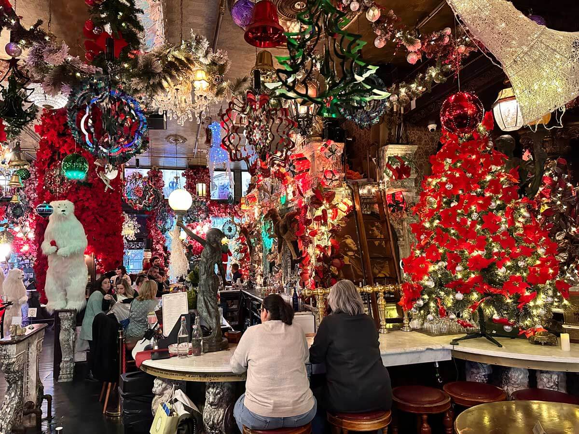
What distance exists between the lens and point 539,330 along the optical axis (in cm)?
364

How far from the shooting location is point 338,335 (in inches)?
123

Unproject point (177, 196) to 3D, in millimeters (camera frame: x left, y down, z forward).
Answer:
(1919, -351, 7086)

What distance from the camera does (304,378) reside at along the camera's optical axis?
2895 mm

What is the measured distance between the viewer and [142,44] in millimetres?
3508

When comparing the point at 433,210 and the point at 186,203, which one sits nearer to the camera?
the point at 433,210

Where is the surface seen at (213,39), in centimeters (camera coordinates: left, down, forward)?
(108, -251, 587)

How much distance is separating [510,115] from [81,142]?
3.77m

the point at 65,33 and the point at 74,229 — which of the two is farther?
the point at 74,229

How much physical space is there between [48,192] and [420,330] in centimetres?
603

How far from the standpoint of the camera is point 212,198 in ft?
55.2

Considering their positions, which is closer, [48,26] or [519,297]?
[519,297]

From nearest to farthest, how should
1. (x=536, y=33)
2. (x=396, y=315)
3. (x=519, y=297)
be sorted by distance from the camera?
(x=536, y=33) → (x=519, y=297) → (x=396, y=315)

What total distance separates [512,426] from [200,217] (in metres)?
13.6

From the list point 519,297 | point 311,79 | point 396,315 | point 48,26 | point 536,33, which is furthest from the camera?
point 396,315

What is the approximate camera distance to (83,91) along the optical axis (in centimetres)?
310

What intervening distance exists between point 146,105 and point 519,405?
4014mm

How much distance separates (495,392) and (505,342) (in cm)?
67

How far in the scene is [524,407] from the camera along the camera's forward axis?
2.54 m

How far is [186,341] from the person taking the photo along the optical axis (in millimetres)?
3555

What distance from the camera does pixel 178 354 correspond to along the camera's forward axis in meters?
3.50

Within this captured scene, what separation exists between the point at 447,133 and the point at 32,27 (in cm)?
380

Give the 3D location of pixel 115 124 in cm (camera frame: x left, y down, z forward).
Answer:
(123, -66, 294)
